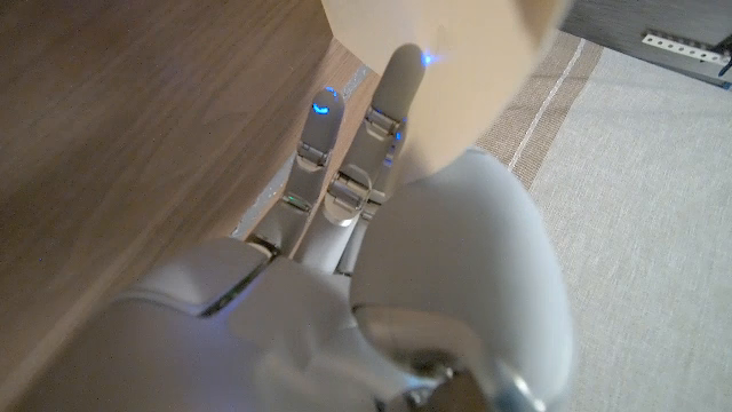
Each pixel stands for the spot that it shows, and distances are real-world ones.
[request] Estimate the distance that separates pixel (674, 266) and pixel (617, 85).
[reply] That's roughly 42.8 centimetres.
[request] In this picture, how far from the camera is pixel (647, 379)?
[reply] Somewhere near 41.9 centimetres.
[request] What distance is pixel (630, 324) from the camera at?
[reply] It's about 45.0 centimetres away.
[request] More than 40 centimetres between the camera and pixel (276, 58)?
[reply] no
